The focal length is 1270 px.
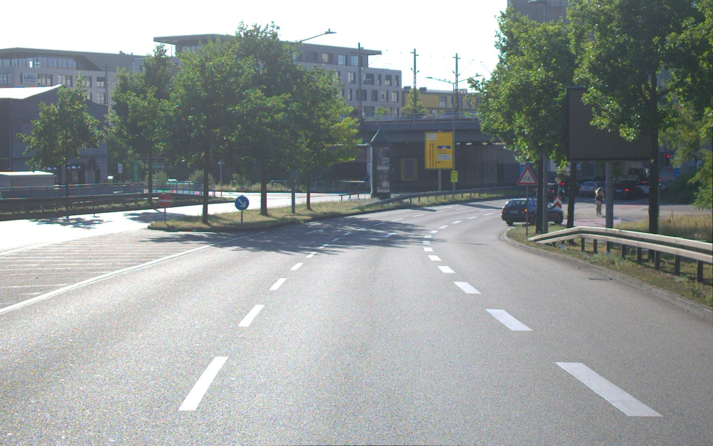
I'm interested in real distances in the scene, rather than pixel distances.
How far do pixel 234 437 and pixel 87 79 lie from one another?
59452 mm

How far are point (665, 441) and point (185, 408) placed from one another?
3.44 metres

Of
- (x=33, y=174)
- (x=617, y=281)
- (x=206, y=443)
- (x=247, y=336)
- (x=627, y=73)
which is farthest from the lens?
(x=33, y=174)

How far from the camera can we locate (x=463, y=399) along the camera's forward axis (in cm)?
983

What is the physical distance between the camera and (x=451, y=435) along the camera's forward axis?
836 cm

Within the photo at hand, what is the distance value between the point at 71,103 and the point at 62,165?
3282mm

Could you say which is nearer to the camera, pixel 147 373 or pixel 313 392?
pixel 313 392

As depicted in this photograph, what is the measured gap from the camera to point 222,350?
12.7 m

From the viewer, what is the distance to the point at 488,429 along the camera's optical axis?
8.57m

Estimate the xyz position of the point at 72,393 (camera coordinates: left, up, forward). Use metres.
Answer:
(2.19, -1.36, 9.92)

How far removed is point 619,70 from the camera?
2796cm

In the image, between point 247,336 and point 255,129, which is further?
point 255,129

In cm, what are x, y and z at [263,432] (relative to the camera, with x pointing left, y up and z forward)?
(60, -141, 842)

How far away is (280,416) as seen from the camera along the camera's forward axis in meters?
8.97

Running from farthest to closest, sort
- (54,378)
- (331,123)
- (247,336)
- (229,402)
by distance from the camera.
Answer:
1. (331,123)
2. (247,336)
3. (54,378)
4. (229,402)

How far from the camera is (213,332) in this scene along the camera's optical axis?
14408 mm

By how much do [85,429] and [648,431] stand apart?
3784 mm

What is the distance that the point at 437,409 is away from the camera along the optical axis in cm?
935

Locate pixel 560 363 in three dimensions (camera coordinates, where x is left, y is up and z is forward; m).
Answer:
(-1.98, -1.38, 12.22)

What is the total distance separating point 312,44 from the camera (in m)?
65.6

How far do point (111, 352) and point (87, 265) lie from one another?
1437 centimetres

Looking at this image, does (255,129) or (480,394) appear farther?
(255,129)

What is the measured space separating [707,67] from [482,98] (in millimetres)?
26056
